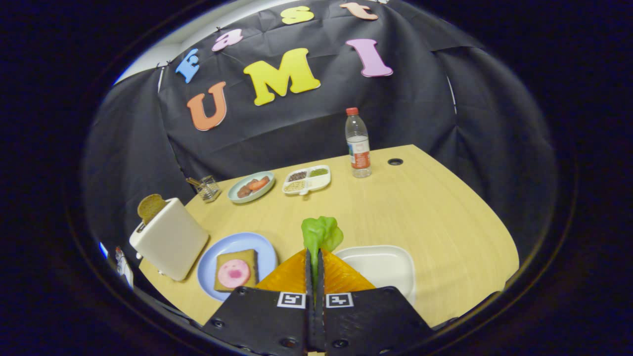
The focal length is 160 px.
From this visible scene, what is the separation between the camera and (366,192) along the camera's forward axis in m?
0.41

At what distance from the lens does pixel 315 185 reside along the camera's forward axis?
0.49 m

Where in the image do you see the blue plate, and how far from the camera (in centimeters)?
(207, 268), 22.5 centimeters

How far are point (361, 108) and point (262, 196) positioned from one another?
0.63 meters

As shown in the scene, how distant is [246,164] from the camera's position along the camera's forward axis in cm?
85.2

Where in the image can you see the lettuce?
(321, 234)

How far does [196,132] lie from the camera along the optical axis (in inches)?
28.68

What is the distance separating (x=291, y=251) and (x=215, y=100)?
97.4cm

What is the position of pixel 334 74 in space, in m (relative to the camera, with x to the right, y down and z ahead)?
(0.064, -0.583, 0.594)

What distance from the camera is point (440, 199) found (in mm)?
301

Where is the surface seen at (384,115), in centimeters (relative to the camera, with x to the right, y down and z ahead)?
(31.1, -36.9, 68.1)

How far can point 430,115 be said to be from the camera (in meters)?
0.61

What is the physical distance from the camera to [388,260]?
0.21 metres

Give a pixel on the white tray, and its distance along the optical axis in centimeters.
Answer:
(390,264), 19.8 centimeters

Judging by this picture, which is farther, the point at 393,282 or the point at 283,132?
the point at 283,132

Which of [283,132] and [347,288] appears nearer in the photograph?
[347,288]

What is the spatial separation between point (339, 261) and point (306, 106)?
30.08 inches

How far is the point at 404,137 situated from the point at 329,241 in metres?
0.78

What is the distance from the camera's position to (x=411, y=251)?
0.706 ft

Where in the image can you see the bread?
(236, 271)
